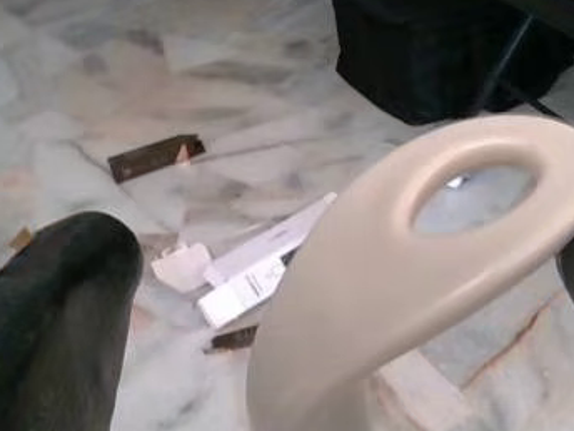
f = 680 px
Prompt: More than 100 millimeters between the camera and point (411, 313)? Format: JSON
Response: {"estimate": false}

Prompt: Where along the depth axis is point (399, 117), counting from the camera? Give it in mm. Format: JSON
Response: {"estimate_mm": 1455}

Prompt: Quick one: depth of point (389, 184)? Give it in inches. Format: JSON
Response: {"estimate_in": 3.5}

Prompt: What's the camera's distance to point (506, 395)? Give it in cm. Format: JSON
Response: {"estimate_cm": 95.1}

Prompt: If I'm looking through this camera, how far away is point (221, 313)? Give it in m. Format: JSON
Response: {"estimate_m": 1.055}

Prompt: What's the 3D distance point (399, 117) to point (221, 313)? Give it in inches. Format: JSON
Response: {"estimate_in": 25.2}

